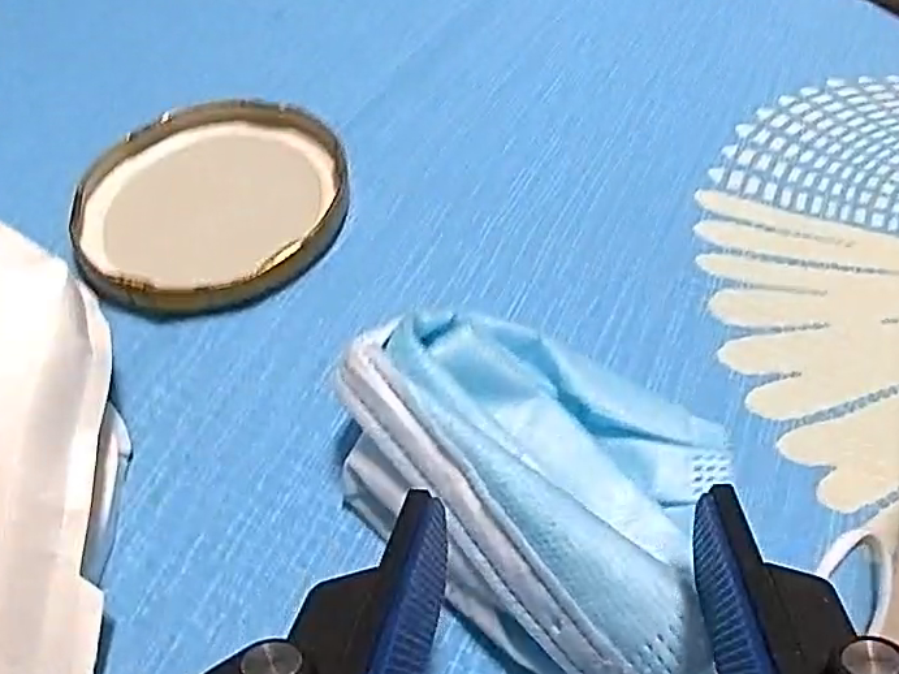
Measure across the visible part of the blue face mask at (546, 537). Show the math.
Actual span ~ 5.7 cm
Endpoints: (478, 631), (651, 394)
Span in the image = sqrt((651 - 478)**2 + (631 - 394)**2) = 293 px
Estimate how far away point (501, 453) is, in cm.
13.3
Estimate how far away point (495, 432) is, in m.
0.138
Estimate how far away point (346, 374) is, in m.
0.146
